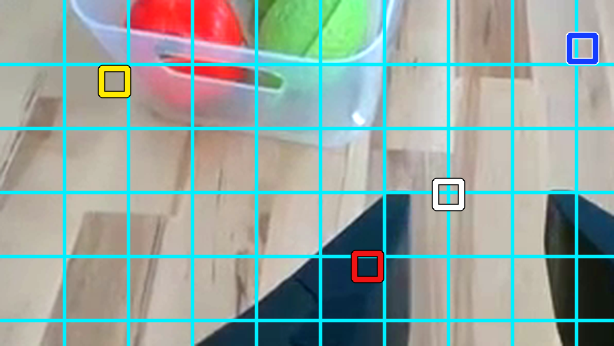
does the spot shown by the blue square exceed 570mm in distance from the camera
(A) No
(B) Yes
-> (A)
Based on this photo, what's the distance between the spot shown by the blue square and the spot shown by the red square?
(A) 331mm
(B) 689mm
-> (A)
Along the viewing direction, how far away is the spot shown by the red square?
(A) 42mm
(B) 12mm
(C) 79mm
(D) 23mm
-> (C)
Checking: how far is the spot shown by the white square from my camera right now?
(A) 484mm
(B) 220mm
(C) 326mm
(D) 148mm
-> (C)
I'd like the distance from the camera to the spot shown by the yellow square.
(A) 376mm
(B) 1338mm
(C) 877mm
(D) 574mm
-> (A)
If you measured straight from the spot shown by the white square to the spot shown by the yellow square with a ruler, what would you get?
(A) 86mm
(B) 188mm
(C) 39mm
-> (B)
